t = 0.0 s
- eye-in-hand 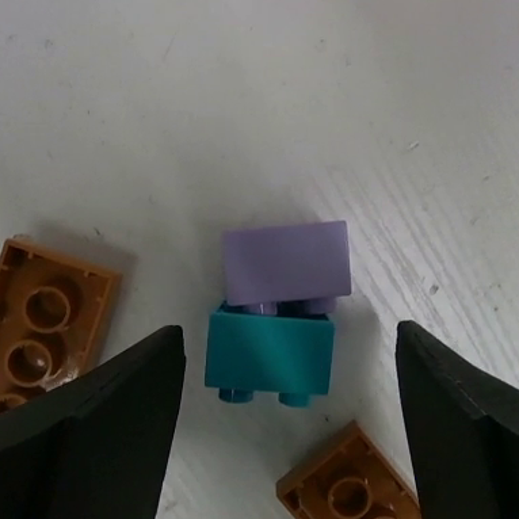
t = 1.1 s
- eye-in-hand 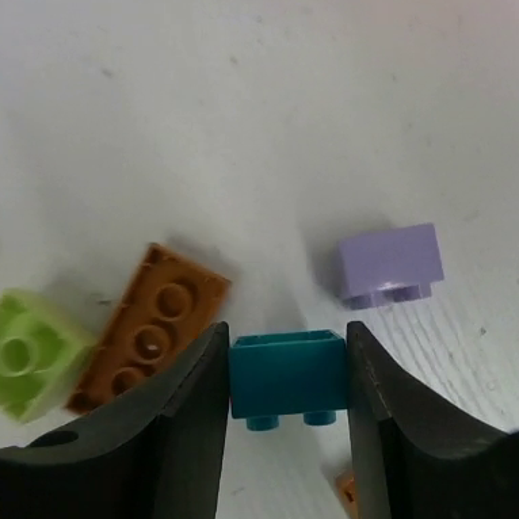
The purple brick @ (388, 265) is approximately 3 cm in width.
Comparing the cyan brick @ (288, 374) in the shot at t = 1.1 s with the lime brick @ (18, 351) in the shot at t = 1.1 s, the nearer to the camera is the cyan brick.
